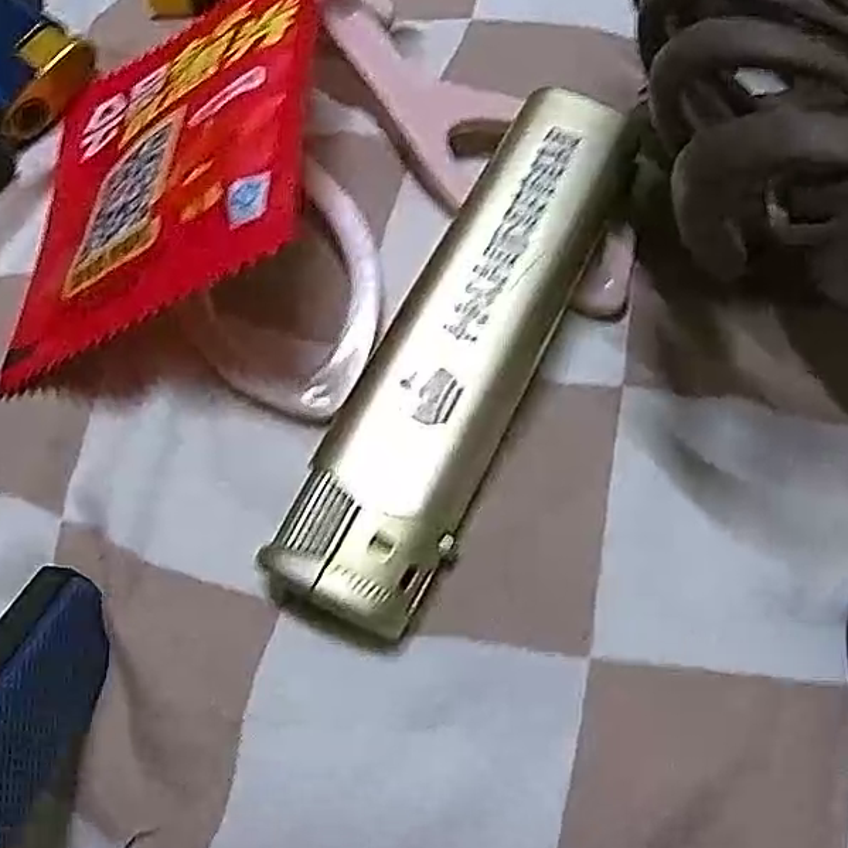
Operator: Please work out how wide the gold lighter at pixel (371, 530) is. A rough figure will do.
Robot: 2 cm
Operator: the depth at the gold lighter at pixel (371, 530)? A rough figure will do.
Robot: 10 cm
